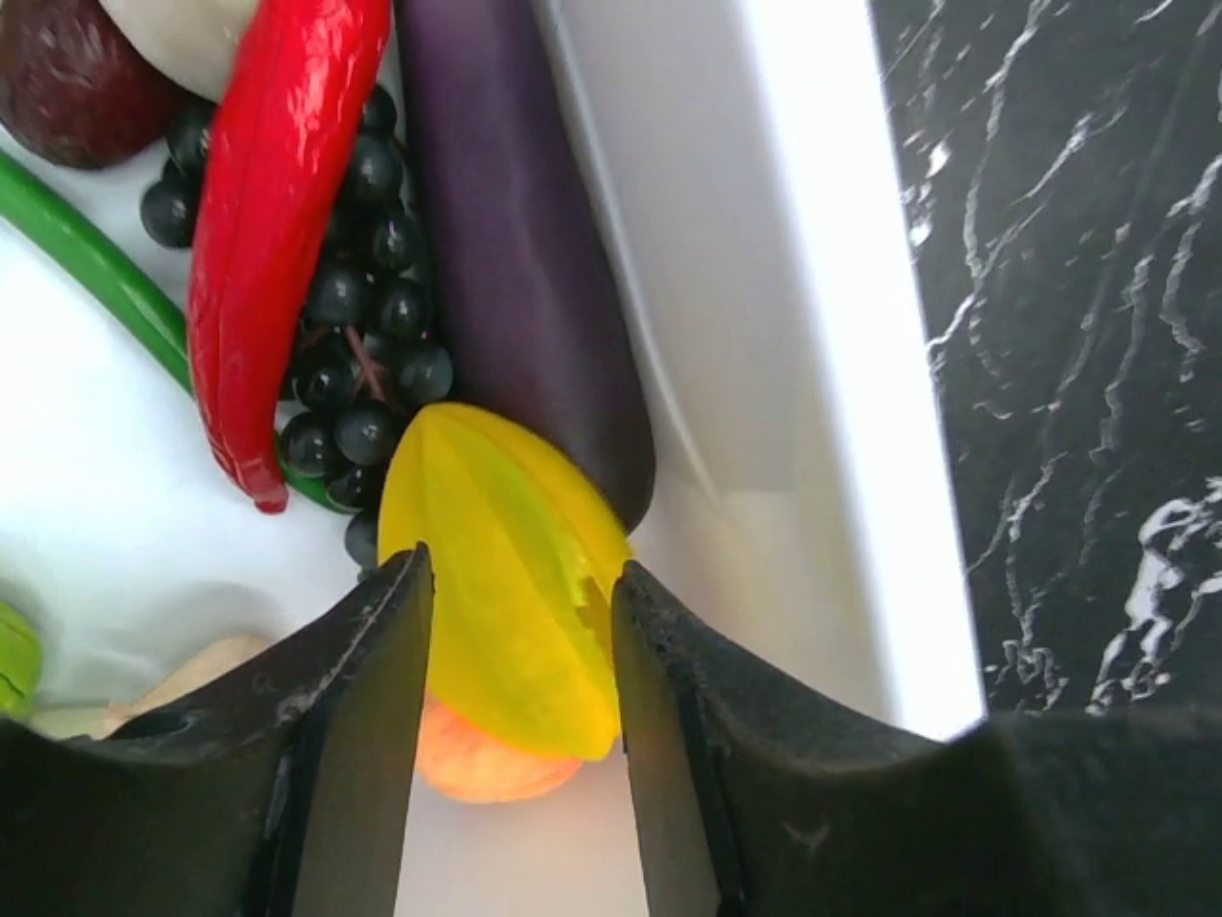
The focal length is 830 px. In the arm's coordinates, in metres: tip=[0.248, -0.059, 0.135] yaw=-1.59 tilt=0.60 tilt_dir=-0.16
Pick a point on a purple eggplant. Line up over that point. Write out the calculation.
Purple eggplant: at (535, 333)
Spot straight below the gripper: (505, 495)
Gap right in the picture ~ 0.009 m
Gap up in the picture ~ 0.033 m
Picture right, in the arm's axes = (cos(yaw), sin(yaw)) = (cos(-1.59), sin(-1.59)) = (-0.019, -1.000)
Picture up, in the arm's axes = (-sin(yaw), cos(yaw)) = (1.000, -0.019)
Move = gap right * picture right + gap up * picture up = 0.009 * (-0.019, -1.000) + 0.033 * (1.000, -0.019) = (0.033, -0.010) m
Goal = tip + move = (0.248, -0.059) + (0.033, -0.010) = (0.281, -0.069) m
Distance to move = sqrt(0.033**2 + (-0.010)**2) = 0.034 m
Lined up before the move (within 0.02 m)? 0.034 >= 0.02, so no
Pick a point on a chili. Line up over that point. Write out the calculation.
Chili: at (310, 52)
Spot straight below the gripper: (505, 495)
Gap right in the picture ~ -0.040 m
Gap up in the picture ~ 0.096 m
Picture right, in the arm's axes = (cos(yaw), sin(yaw)) = (cos(-1.59), sin(-1.59)) = (-0.019, -1.000)
Picture up, in the arm's axes = (-sin(yaw), cos(yaw)) = (1.000, -0.019)
Move = gap right * picture right + gap up * picture up = -0.040 * (-0.019, -1.000) + 0.096 * (1.000, -0.019) = (0.097, 0.038) m
Goal = tip + move = (0.248, -0.059) + (0.097, 0.038) = (0.345, -0.021) m
Distance to move = sqrt(0.097**2 + 0.038**2) = 0.104 m
Lined up before the move (within 0.02 m)? 0.104 >= 0.02, so no
